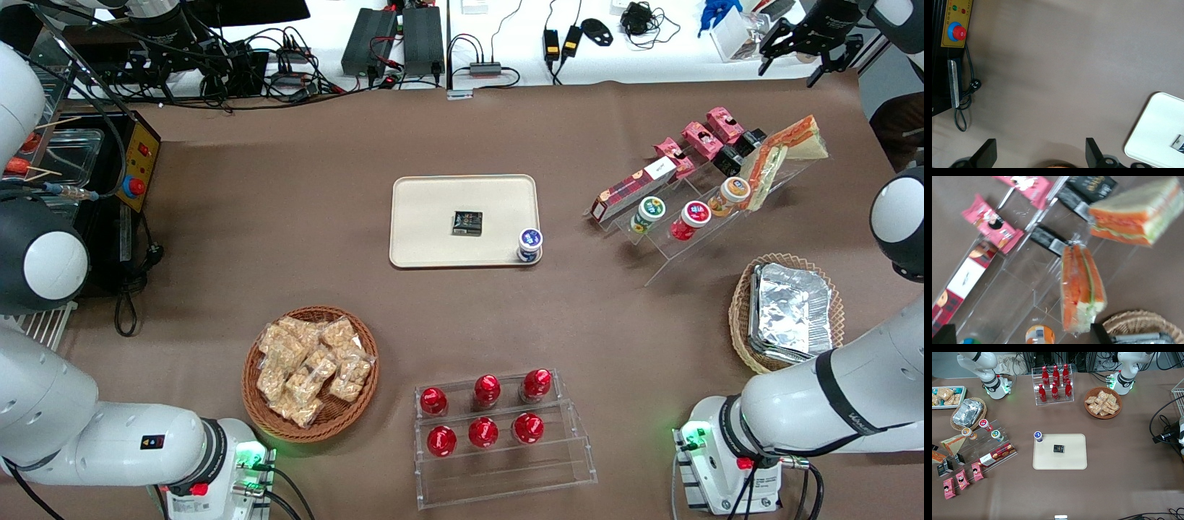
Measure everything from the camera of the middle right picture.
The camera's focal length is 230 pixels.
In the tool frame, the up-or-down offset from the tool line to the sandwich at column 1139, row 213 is 76mm up.
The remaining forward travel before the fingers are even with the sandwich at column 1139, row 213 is 131mm.
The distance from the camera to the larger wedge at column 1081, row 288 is 303mm.
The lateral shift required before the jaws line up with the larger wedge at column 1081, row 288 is 63mm to the right.
